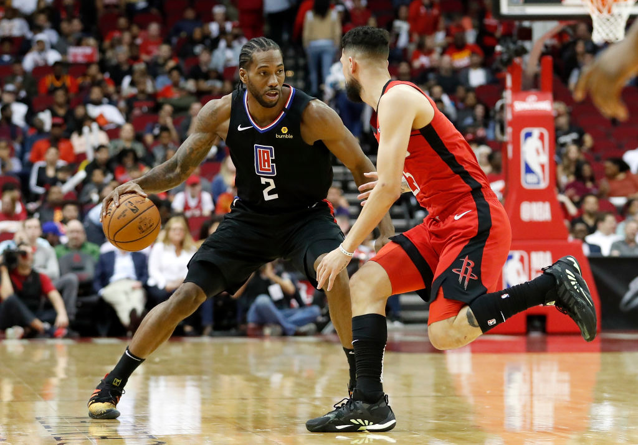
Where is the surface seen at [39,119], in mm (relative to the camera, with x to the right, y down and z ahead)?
(-4471, -1655, 13633)

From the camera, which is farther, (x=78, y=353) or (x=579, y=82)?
(x=78, y=353)

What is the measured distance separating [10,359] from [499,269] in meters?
4.74

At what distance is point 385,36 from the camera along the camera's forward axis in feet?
14.5

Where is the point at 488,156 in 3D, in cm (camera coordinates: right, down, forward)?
(254, -99, 1277)

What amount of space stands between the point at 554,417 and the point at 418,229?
122 centimetres

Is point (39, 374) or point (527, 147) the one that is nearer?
point (39, 374)

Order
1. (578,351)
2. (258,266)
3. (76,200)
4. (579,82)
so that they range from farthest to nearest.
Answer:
1. (76,200)
2. (578,351)
3. (258,266)
4. (579,82)

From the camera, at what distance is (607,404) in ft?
16.2

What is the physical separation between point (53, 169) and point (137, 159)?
1329mm

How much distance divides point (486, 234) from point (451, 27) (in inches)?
552

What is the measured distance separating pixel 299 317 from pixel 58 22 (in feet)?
32.5

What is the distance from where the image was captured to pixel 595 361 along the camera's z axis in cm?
712

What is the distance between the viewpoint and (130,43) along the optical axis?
636 inches

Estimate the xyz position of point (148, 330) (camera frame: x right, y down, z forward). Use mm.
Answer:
(-951, 605, 4754)

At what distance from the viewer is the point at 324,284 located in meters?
4.47

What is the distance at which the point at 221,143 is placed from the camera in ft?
44.2

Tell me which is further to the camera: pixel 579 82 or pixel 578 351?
pixel 578 351

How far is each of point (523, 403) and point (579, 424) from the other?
651 mm

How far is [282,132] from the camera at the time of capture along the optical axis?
15.7ft

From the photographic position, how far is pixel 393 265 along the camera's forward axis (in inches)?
173

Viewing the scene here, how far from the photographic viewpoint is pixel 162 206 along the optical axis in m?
10.8

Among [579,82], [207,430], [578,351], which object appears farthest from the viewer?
[578,351]
